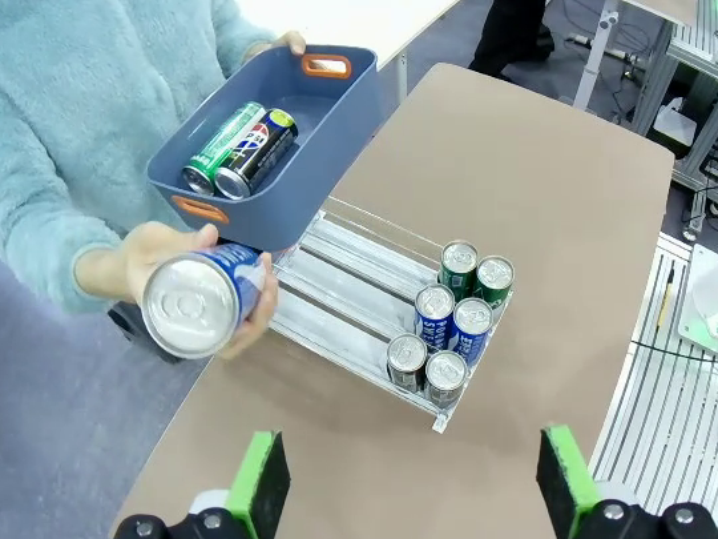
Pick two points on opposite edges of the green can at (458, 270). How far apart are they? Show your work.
True size ≈ 4.4 cm
Edge pixels: (441, 268), (474, 273)
Apparent size = sqrt((474 - 441)^2 + (273 - 268)^2) = 33 px
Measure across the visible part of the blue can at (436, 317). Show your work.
True size ≈ 4.4 cm
Edge pixels: (416, 317), (451, 317)
Apparent size = 451 - 416 = 35 px
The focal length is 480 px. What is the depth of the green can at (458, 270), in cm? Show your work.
Distance from the camera = focal length * true size / apparent size = 480 * 4.4 / 33 = 64.0 cm
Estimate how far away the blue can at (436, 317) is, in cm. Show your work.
Distance from the camera = focal length * true size / apparent size = 480 * 4.4 / 35 = 60.3 cm
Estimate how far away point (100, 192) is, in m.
0.559
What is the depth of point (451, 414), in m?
0.685
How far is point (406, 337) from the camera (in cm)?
61.0
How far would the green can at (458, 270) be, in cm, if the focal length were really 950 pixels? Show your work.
Distance from the camera = focal length * true size / apparent size = 950 * 4.4 / 33 = 126.7 cm
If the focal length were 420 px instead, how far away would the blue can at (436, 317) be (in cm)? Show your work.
Distance from the camera = focal length * true size / apparent size = 420 * 4.4 / 35 = 52.8 cm
